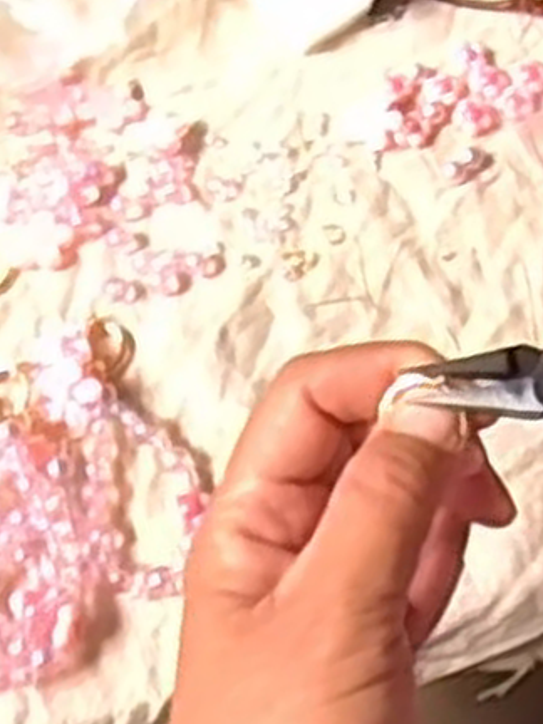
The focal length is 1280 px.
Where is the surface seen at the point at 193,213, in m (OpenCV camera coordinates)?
(-0.030, -0.057, 0.488)

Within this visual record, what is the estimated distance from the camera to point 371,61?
1.668ft

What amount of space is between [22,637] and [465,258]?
0.20 meters

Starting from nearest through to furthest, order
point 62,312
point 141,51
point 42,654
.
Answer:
point 42,654, point 62,312, point 141,51

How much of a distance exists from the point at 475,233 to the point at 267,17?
5.02 inches

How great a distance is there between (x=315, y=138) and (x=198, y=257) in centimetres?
7.0

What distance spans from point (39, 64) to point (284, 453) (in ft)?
0.87

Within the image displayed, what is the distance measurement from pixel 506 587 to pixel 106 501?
136 mm

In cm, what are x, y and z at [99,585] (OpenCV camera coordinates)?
(-5.4, 7.0, 43.0)

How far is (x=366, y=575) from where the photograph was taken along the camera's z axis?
0.27m

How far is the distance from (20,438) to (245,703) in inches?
7.59

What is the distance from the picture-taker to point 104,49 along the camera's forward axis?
1.686 ft

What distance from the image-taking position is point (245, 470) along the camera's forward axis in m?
0.30

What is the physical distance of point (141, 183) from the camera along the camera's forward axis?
0.49 meters

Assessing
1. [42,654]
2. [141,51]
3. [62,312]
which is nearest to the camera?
[42,654]

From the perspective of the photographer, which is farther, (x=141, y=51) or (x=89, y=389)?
(x=141, y=51)

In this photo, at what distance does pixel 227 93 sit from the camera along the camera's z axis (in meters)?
0.51

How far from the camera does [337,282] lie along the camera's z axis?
474 mm

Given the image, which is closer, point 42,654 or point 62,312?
point 42,654

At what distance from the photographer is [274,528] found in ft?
0.98

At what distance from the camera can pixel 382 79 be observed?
50.3cm

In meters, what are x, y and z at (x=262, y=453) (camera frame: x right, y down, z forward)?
(-0.002, 0.021, 0.303)

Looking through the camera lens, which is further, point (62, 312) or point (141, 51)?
point (141, 51)
